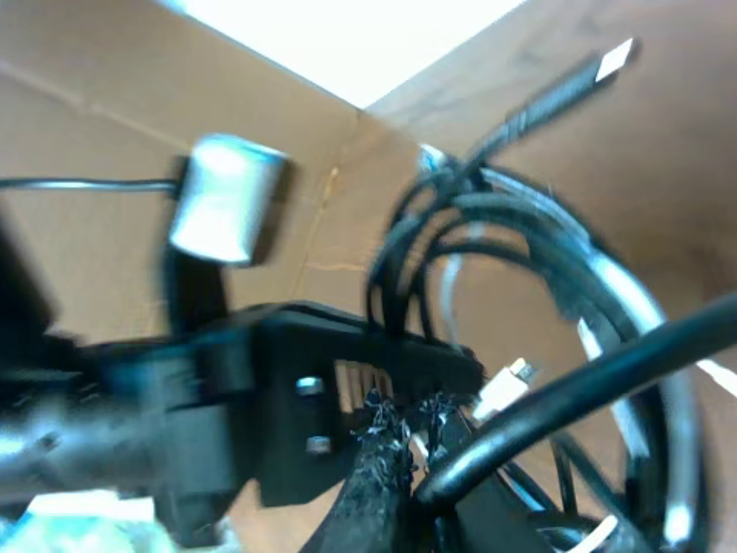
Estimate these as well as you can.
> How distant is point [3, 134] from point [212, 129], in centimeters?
Close to 29.7 cm.
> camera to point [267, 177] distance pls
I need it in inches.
6.6 in, roughly.
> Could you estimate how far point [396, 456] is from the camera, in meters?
Looks like 0.079 m.
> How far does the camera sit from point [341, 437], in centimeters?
The depth is 17.6 cm.
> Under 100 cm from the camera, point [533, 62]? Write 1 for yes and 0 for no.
1
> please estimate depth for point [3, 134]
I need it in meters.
Looks like 0.772 m.
